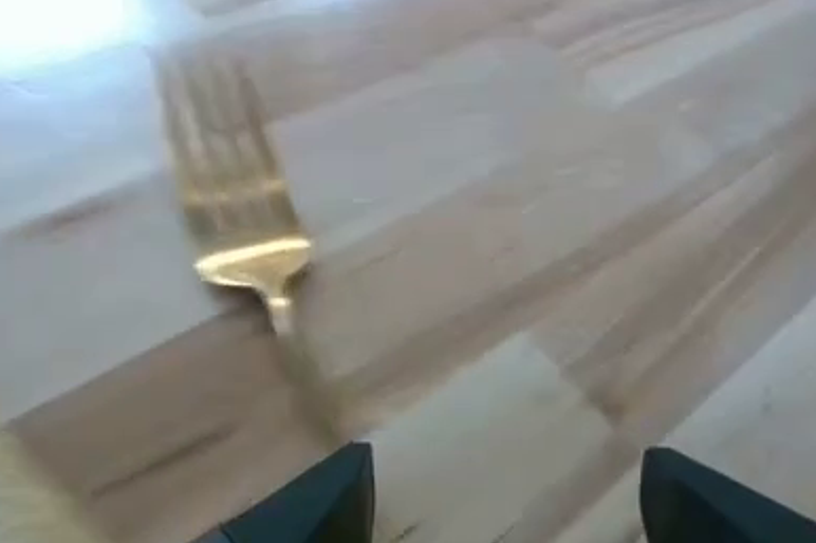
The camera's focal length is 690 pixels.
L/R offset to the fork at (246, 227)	0.066 m to the left
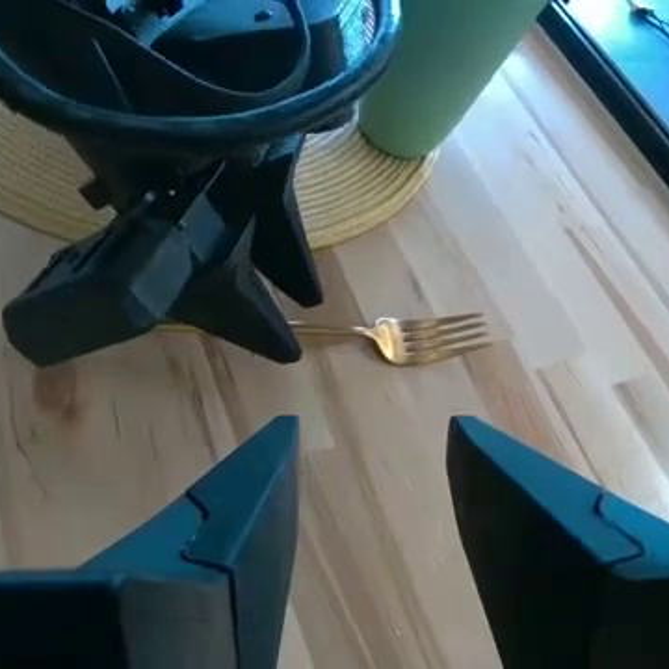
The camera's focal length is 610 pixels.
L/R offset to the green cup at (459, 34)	0.057 m to the right
